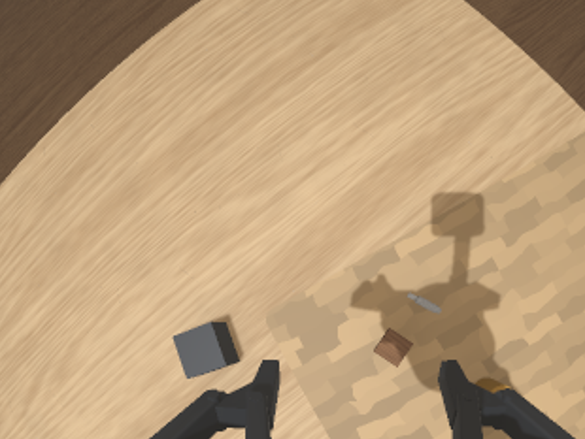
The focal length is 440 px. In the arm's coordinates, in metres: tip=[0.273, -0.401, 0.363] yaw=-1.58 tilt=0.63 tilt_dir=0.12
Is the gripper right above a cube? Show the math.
Cube: pixel (393, 347)
Spot straight below the gripper: (369, 340)
Error right in the image ~ 0.024 m
Error up in the image ~ -0.006 m
Image right, in the arm's axes = (cos(yaw), sin(yaw)) = (cos(-1.58), sin(-1.58)) = (-0.009, -1.000)
Image up, in the arm's axes = (-sin(yaw), cos(yaw)) = (1.000, -0.009)
Move = error right * image right + error up * image up = 0.024 * (-0.009, -1.000) + (-0.006) * (1.000, -0.009) = (-0.006, -0.024) m
Goal = tip + move = (0.273, -0.401) + (-0.006, -0.024) = (0.267, -0.425) m
Distance to move = sqrt((-0.006)**2 + (-0.024)**2) = 0.025 m
Lined up (within 0.02 m)? 0.025 >= 0.02, so no
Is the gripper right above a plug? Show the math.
Plug: pixel (425, 302)
Spot straight below the gripper: (369, 340)
Error right in the image ~ 0.058 m
Error up in the image ~ 0.040 m
Image right, in the arm's axes = (cos(yaw), sin(yaw)) = (cos(-1.58), sin(-1.58)) = (-0.009, -1.000)
Image up, in the arm's axes = (-sin(yaw), cos(yaw)) = (1.000, -0.009)
Move = error right * image right + error up * image up = 0.058 * (-0.009, -1.000) + 0.040 * (1.000, -0.009) = (0.039, -0.058) m
Goal = tip + move = (0.273, -0.401) + (0.039, -0.058) = (0.312, -0.459) m
Distance to move = sqrt(0.039**2 + (-0.058)**2) = 0.070 m
Lined up (within 0.02 m)? 0.070 >= 0.02, so no
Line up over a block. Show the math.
Block: pixel (206, 349)
Spot straight below the gripper: (369, 340)
Error right in the image ~ -0.163 m
Error up in the image ~ -0.013 m
Image right, in the arm's axes = (cos(yaw), sin(yaw)) = (cos(-1.58), sin(-1.58)) = (-0.009, -1.000)
Image up, in the arm's axes = (-sin(yaw), cos(yaw)) = (1.000, -0.009)
Move = error right * image right + error up * image up = -0.163 * (-0.009, -1.000) + (-0.013) * (1.000, -0.009) = (-0.012, 0.163) m
Goal = tip + move = (0.273, -0.401) + (-0.012, 0.163) = (0.261, -0.238) m
Distance to move = sqrt((-0.012)**2 + 0.163**2) = 0.163 m
Lined up to begin with (within 0.02 m)? 0.163 >= 0.02, so no
